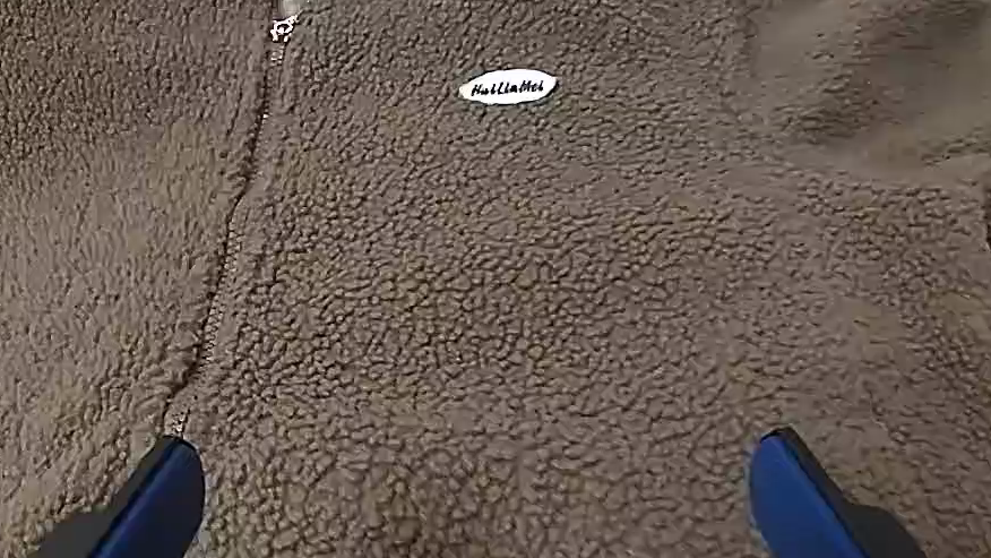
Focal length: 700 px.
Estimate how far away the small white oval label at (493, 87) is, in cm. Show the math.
Actual span: about 4.3 cm
Edge pixels: (459, 87), (556, 87)
Span in the image = 556 - 459 = 97 px
Depth = focal length * actual span / span in the image = 700 * 4.3 / 97 = 31.0 cm
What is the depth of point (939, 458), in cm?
16.5
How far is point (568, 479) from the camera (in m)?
0.17
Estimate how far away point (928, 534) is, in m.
0.15
